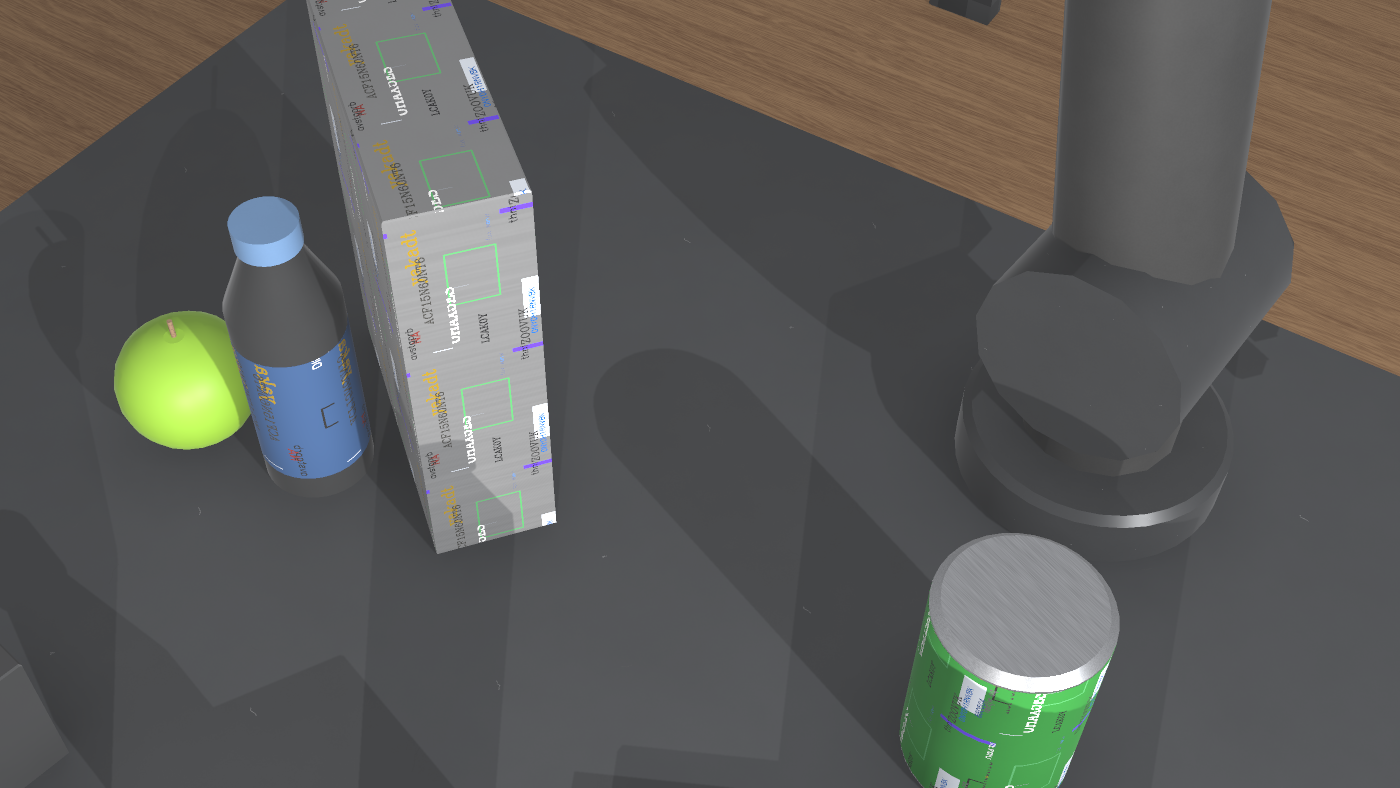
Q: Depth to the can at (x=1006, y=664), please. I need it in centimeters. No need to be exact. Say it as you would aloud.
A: Sixty-two centimetres
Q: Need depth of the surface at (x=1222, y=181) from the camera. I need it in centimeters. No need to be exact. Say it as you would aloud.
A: Sixty-six centimetres
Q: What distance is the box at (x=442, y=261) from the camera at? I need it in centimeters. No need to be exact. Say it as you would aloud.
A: Sixty-five centimetres
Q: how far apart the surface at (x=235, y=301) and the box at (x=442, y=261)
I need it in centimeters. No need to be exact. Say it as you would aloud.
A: Thirteen centimetres
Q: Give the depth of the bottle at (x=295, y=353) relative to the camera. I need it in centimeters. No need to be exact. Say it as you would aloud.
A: Seventy-three centimetres
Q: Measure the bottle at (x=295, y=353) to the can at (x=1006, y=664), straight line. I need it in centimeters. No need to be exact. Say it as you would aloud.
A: Thirty-three centimetres
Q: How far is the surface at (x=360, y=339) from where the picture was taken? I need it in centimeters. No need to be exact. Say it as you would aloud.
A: Eighty-seven centimetres
